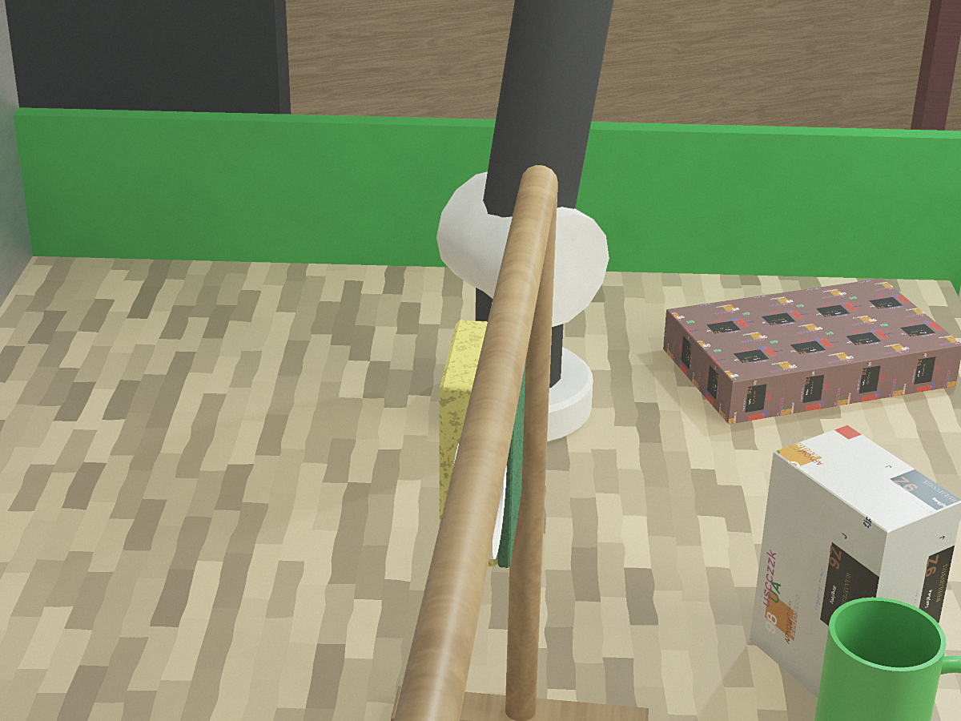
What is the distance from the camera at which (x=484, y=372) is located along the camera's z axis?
0.63 m

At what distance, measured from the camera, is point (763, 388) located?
4.294ft

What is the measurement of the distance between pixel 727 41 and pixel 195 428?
280.5 centimetres

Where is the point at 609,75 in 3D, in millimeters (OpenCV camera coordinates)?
(306, -678, 3770)

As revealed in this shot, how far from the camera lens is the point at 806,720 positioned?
100.7cm

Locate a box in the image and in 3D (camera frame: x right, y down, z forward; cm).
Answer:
(810,349), at (28.0, -0.9, 134.4)

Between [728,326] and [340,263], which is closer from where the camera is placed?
[728,326]

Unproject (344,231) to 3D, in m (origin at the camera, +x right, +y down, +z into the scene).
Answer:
(-0.133, -0.126, 1.549)

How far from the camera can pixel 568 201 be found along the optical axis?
48.08 inches

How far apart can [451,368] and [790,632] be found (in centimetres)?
40.2

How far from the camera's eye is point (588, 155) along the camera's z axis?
4.929 feet

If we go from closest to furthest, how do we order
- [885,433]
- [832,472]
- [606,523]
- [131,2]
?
1. [832,472]
2. [606,523]
3. [885,433]
4. [131,2]

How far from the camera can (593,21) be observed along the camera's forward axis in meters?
1.16

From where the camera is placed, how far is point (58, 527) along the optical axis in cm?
117.6

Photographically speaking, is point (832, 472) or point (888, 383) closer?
point (832, 472)

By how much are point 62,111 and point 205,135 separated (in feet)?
0.46

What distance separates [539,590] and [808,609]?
0.617 ft

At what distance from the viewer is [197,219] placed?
154.7 cm
